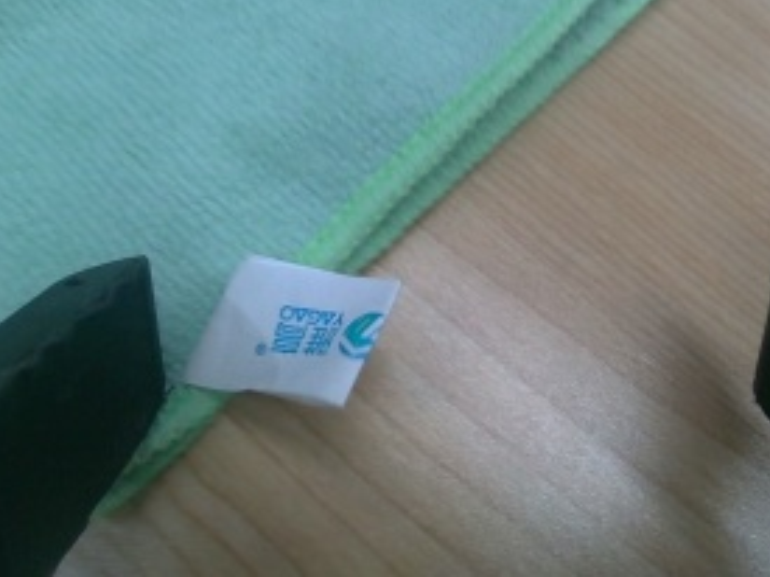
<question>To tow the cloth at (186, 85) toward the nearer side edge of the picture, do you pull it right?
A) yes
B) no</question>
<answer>B</answer>
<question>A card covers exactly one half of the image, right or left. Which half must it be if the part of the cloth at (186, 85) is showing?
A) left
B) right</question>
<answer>B</answer>
